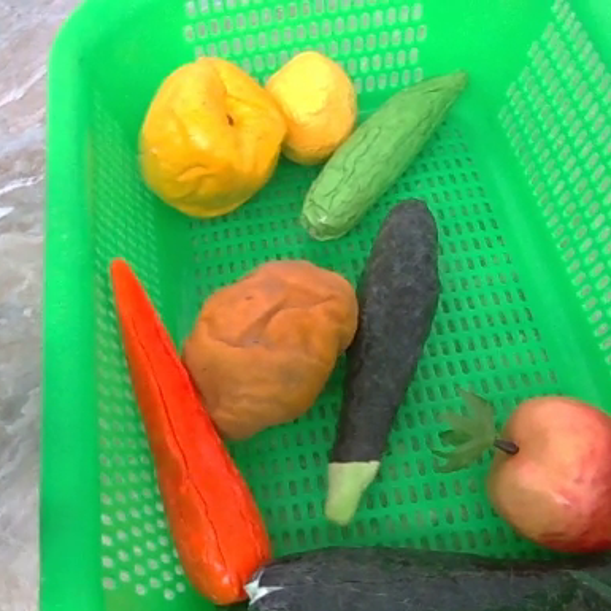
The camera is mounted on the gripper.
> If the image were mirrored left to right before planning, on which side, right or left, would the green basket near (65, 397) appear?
right
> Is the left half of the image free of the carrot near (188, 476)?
no
